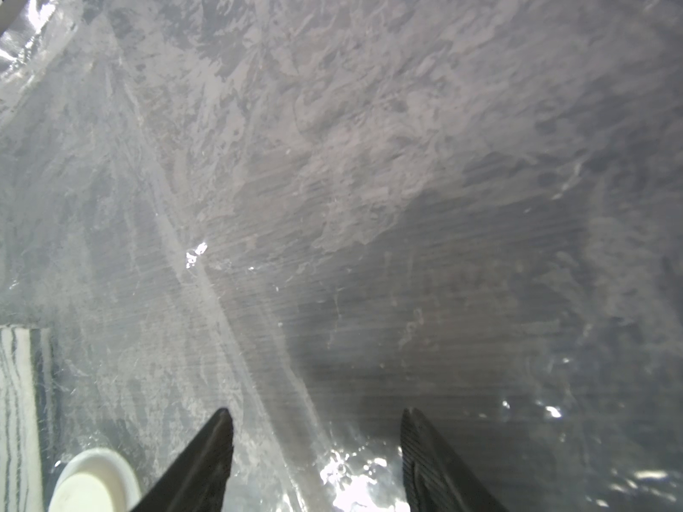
Between point (10,495) and point (505,62), what's closest to the camera?
point (505,62)
Does point (4,353) appear deeper in the image than point (485,278)? Yes or no?
yes
What distance separates point (361,380) from the camera?
about 10 centimeters
